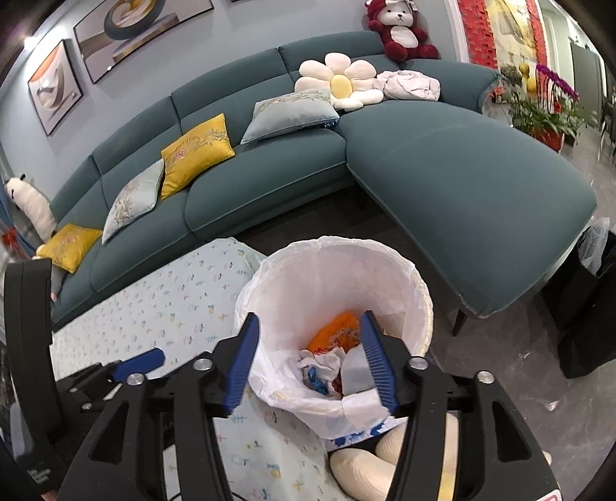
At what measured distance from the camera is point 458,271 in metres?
0.402

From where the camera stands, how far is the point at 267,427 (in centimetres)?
22.9

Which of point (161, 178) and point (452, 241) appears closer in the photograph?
point (452, 241)

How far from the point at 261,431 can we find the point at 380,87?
1.475 meters

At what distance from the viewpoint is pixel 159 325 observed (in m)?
0.385

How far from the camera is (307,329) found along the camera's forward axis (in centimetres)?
45.2

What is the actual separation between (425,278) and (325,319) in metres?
0.505

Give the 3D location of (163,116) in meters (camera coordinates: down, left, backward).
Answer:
(-0.865, 0.888, -1.055)

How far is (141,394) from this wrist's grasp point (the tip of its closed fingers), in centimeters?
9.4

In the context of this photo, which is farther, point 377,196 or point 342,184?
point 342,184

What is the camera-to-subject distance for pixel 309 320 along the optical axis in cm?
44.7

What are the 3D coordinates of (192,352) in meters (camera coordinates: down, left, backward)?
(0.147, 0.185, -0.327)

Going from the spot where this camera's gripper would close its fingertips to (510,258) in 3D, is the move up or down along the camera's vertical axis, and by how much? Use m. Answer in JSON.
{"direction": "up", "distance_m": 0.038}

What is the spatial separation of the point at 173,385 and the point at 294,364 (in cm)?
36.1

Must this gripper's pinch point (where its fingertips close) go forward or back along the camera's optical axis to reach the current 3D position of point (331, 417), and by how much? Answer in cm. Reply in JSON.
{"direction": "forward", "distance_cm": 7.2}

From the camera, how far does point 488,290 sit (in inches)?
13.70

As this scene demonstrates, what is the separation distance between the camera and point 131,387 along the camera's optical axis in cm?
5.7

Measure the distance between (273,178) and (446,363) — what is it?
33.56 inches

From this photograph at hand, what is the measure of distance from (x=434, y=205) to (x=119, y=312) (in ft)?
2.631

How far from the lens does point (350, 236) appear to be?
3.365 feet

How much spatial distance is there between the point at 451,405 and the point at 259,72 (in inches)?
61.65

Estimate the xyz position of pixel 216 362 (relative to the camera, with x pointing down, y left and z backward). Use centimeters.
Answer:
(3.9, 3.5, -7.9)

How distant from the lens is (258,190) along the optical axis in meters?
0.849

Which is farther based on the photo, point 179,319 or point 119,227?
point 119,227

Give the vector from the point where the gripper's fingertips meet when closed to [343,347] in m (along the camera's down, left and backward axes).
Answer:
(0.123, -0.060, -0.283)

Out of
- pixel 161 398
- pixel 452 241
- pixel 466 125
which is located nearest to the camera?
pixel 161 398

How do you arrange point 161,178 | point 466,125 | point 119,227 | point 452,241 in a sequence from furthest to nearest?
point 161,178 > point 119,227 > point 466,125 > point 452,241
